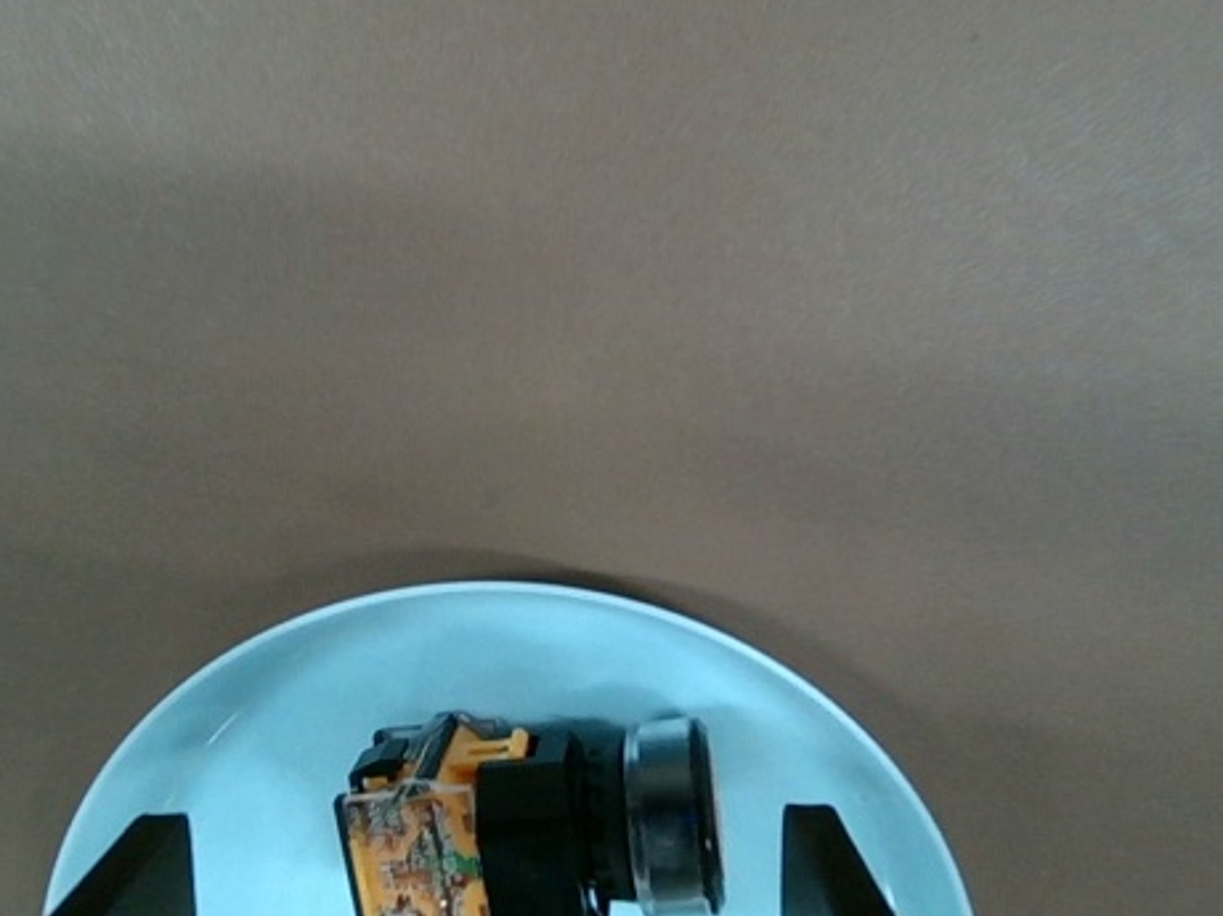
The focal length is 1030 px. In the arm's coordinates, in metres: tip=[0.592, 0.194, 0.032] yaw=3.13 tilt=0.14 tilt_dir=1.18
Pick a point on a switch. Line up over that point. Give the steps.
Switch: at (497, 845)
Going straight down, the gripper lands at: (505, 769)
Gap right in the picture: about -0.001 m
Gap up in the picture: about -0.011 m
Picture right, in the arm's axes = (cos(yaw), sin(yaw)) = (cos(3.13), sin(3.13)) = (-1.000, 0.012)
Picture up, in the arm's axes = (-sin(yaw), cos(yaw)) = (-0.012, -1.000)
Move = gap right * picture right + gap up * picture up = -0.001 * (-1.000, 0.012) + (-0.011) * (-0.012, -1.000) = (0.001, 0.011) m
Goal = tip + move = (0.592, 0.194) + (0.001, 0.011) = (0.593, 0.205) m
Length of the move = sqrt(0.001^2 + 0.011^2) = 0.011 m
Lined up already (within 0.02 m)? 0.011 < 0.02, so yes
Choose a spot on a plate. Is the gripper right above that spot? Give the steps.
Plate: at (245, 765)
Going straight down, the gripper lands at: (505, 769)
Gap right in the picture: about -0.056 m
Gap up in the picture: about -0.012 m
Picture right, in the arm's axes = (cos(yaw), sin(yaw)) = (cos(3.13), sin(3.13)) = (-1.000, 0.012)
Picture up, in the arm's axes = (-sin(yaw), cos(yaw)) = (-0.012, -1.000)
Move = gap right * picture right + gap up * picture up = -0.056 * (-1.000, 0.012) + (-0.012) * (-0.012, -1.000) = (0.056, 0.011) m
Goal = tip + move = (0.592, 0.194) + (0.056, 0.011) = (0.648, 0.205) m
Length of the move = sqrt(0.056^2 + 0.011^2) = 0.057 m
Lined up (within 0.02 m)? 0.057 >= 0.02, so no
